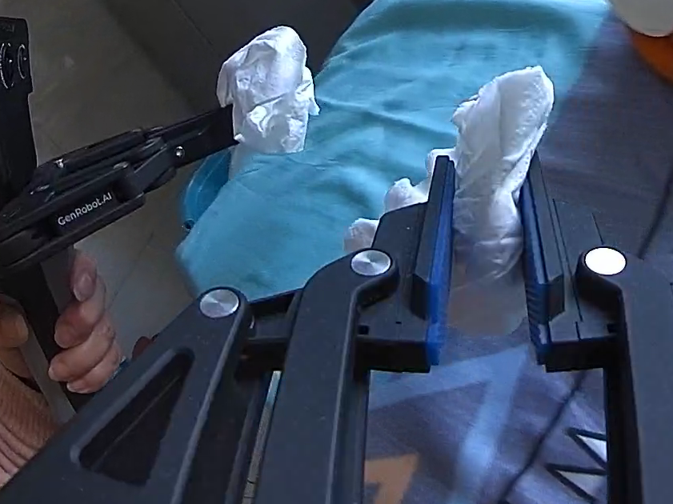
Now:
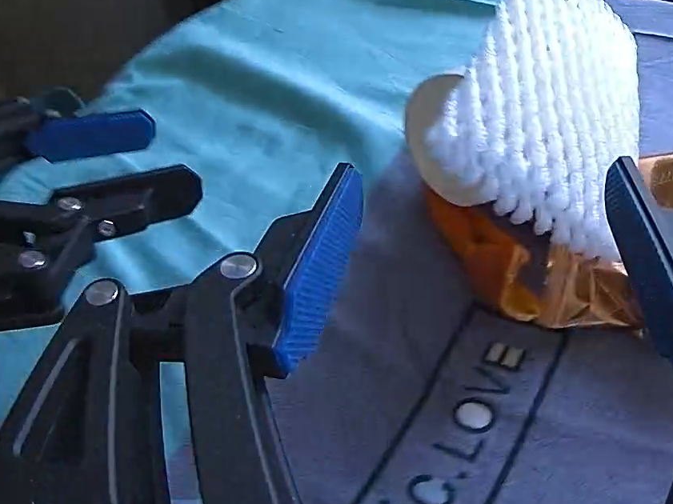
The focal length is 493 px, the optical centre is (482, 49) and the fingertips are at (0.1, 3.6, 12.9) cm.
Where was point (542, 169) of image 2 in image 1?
out of view
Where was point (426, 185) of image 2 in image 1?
[630, 28]
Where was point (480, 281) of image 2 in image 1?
out of view
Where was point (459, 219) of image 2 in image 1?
[664, 50]
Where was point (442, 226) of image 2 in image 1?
[651, 61]
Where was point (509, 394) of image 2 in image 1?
out of view
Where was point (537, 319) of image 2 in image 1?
out of view
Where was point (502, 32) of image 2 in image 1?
out of view
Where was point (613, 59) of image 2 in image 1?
out of view
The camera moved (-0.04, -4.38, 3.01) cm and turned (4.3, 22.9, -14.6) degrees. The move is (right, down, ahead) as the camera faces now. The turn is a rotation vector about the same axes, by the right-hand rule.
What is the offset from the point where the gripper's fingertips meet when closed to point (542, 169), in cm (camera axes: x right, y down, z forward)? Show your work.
Match in image 1: out of view, so can't triangulate
Depth by eye ≈ 14.0 cm
Right of the camera = (x - centre x) * depth / focal length = (542 - 482) * 14.0 / 493 = 1.7 cm
Down from the camera = (y - centre y) * depth / focal length = (169 - 49) * 14.0 / 493 = 3.4 cm
Offset = (right, down, depth) - fingertips = (1.7, 3.4, 14.0) - (0.1, 3.6, 12.9) = (1.6, -0.2, 1.1) cm
Is that point where the fingertips would close? maybe
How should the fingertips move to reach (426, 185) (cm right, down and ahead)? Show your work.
Match in image 1: (630, 28)
Lens distortion: small
With the camera's turn undone = (630, 28) rotated by (-4.3, -22.9, 14.6) degrees = (426, 77)
Disparity in y = 77 - 185 = -108 px
Pixels from centre = 77 - 49 = 28 px
Depth = (focal length * move down - pixels from centre * move ahead) / disparity = (493 * (-4.38) - 28 * 3.01) / (-108) = (-2159.34 - 84.28) / (-108) = -2243.62 / (-108) = 20.8 cm
Right of the camera ≈ -2.4 cm
Down from the camera ≈ 5.9 cm
Offset = (right, down, depth) - fingertips = (-2.4, 5.9, 20.8) - (0.1, 3.6, 12.9) = (-2.5, 2.3, 7.9) cm
Is that point where the fingertips would close? no
